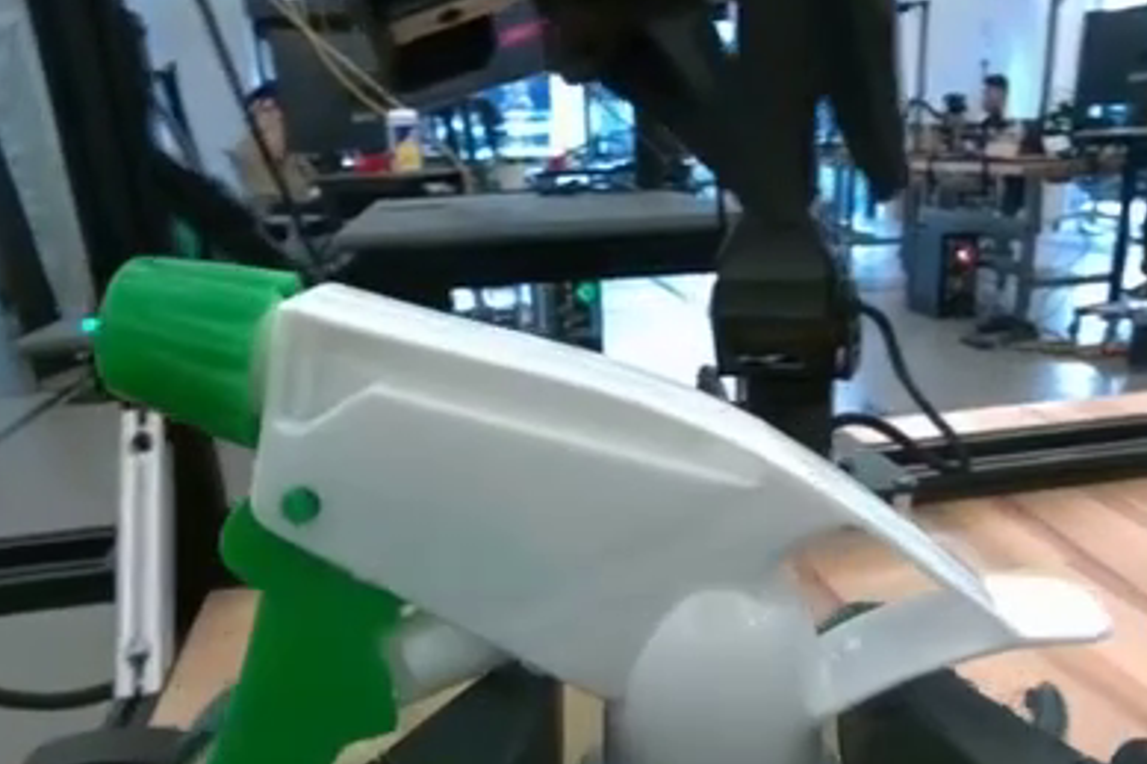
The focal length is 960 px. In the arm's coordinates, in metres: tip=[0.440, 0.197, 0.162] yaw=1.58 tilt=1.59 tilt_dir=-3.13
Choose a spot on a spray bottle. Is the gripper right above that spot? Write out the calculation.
Spray bottle: at (656, 656)
Going straight down, the gripper lands: below the picture
Error right in the picture ≈ -0.005 m
Error up in the picture ≈ -0.015 m, ignoring height (the point only appears above the landing spot because of the viewpoint)
Picture right, in the arm's axes = (cos(yaw), sin(yaw)) = (cos(1.58), sin(1.58)) = (-0.009, 1.000)
Picture up, in the arm's axes = (-sin(yaw), cos(yaw)) = (-1.000, -0.009)
Move = error right · picture right + error up · picture up = -0.005 · (-0.009, 1.000) + (-0.015) · (-1.000, -0.009) = (0.015, -0.005) m
New position = tip + move = (0.440, 0.197) + (0.015, -0.005) = (0.455, 0.192) m
Distance to move = √(0.015² + (-0.005)²) = 0.016 m
Lined up (within 0.02 m)? 0.016 < 0.02, so yes
